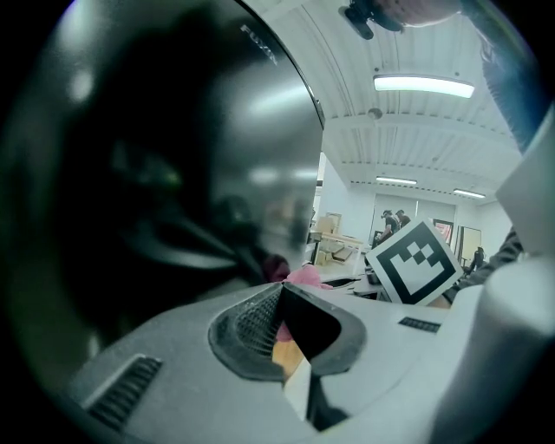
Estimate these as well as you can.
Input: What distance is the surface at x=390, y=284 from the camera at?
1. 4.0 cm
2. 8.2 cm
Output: 2
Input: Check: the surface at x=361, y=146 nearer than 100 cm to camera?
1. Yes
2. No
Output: 2
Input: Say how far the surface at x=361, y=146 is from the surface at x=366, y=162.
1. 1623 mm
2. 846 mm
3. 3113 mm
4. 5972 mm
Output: 2
